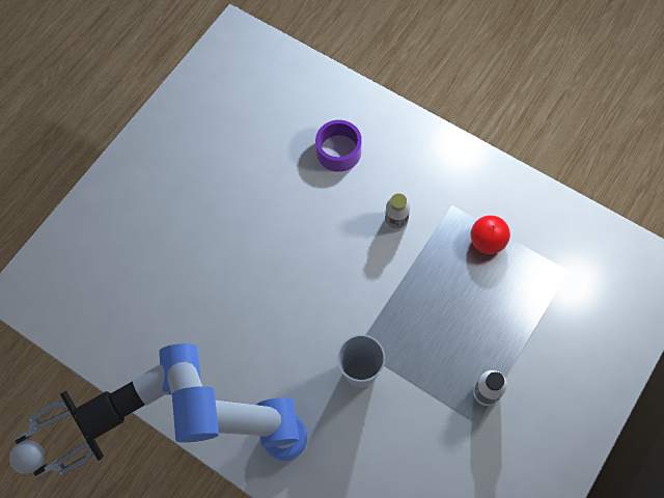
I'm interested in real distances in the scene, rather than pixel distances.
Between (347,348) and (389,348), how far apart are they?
0.113 metres

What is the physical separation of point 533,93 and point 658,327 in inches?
42.11

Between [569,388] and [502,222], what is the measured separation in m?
0.325

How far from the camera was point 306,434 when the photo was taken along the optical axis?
142.7cm

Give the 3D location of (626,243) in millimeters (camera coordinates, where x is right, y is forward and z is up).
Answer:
(567, 1572, 11)

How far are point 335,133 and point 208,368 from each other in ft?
1.772

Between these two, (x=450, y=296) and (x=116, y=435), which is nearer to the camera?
(x=450, y=296)

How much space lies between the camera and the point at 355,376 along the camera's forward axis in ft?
4.873

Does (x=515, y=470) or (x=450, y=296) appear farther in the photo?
(x=450, y=296)

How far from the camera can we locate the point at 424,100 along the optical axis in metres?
2.396

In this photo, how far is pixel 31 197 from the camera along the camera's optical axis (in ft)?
7.580

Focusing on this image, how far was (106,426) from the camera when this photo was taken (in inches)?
48.68

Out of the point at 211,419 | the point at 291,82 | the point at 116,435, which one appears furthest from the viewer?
the point at 116,435

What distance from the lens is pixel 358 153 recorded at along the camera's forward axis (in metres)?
1.617

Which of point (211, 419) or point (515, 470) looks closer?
point (211, 419)

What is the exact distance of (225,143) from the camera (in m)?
1.676

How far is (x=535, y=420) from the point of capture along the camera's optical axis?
1451 mm

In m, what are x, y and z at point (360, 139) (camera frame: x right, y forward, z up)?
(0.057, 1.617, 0.217)

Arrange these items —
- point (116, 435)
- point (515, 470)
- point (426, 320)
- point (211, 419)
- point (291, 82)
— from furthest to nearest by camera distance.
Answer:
point (116, 435) > point (291, 82) > point (426, 320) > point (515, 470) > point (211, 419)

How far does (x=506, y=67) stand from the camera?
243.0 cm

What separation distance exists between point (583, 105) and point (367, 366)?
127.6cm

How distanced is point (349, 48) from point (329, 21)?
0.117 m

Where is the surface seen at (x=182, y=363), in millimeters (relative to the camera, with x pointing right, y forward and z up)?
(-228, 1241, -174)
